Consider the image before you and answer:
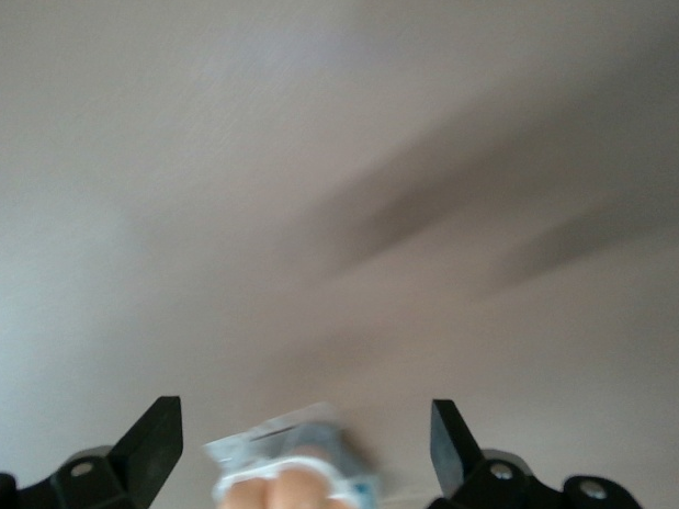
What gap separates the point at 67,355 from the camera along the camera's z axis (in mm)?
331

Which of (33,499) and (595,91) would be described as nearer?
(33,499)

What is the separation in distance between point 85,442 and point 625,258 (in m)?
0.457

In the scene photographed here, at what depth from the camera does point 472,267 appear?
228 millimetres

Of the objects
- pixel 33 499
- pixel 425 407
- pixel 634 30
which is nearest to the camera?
pixel 33 499

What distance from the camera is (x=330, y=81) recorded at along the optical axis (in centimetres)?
19.3

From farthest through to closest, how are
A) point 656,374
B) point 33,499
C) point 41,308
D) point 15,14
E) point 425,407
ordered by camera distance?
point 41,308
point 425,407
point 656,374
point 15,14
point 33,499

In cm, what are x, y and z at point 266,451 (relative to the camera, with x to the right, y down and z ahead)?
(-5.6, 14.9, 32.0)

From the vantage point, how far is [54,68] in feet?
0.702

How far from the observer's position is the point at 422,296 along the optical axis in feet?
0.796

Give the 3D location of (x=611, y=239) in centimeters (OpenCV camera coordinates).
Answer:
(13.3, -0.7, 20.7)

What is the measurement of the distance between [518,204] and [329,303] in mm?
119

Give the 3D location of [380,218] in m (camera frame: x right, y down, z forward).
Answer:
(0.021, -0.019, 0.223)

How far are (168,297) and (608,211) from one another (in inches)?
10.18

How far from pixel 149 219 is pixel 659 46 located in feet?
0.854

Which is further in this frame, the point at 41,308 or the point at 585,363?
the point at 41,308

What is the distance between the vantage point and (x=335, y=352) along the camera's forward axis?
0.909ft

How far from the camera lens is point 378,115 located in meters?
0.197

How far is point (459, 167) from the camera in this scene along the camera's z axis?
0.664 feet

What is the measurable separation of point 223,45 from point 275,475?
277mm

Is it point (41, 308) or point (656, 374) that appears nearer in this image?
point (656, 374)

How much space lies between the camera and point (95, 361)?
0.329 meters

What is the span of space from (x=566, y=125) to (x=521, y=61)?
3.5 cm
